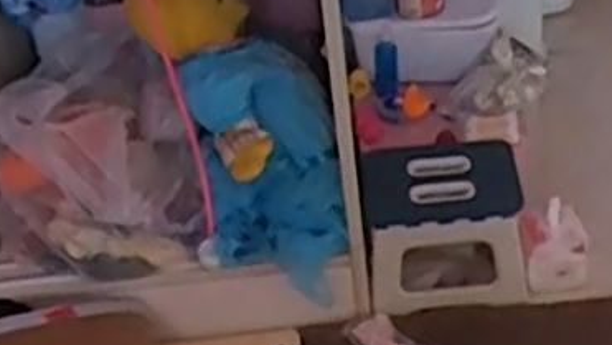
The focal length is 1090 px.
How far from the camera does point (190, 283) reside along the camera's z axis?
1.49 m

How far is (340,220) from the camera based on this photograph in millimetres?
1428

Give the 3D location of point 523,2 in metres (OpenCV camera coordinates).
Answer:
(0.356, -0.279, 1.763)

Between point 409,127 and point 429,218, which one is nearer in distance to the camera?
point 429,218

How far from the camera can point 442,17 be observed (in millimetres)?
1689

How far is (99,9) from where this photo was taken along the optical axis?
1.56 meters

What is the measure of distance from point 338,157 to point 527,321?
36.5 cm

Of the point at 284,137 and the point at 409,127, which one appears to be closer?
the point at 284,137

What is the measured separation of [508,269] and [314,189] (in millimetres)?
320

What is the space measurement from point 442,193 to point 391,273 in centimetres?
13.3

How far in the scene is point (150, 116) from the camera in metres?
1.56

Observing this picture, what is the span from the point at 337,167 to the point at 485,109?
31.8 cm

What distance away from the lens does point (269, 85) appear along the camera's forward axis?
1430 mm

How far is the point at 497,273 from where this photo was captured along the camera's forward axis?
155.4 centimetres

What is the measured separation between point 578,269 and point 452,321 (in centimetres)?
20.7

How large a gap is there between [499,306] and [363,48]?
1.432ft

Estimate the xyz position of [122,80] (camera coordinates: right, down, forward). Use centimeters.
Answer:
(-24.6, -12.5, 153.1)

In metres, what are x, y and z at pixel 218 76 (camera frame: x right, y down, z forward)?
(-0.108, -0.120, 1.406)

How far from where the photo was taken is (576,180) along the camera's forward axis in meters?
1.68

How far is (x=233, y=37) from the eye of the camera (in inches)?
59.21
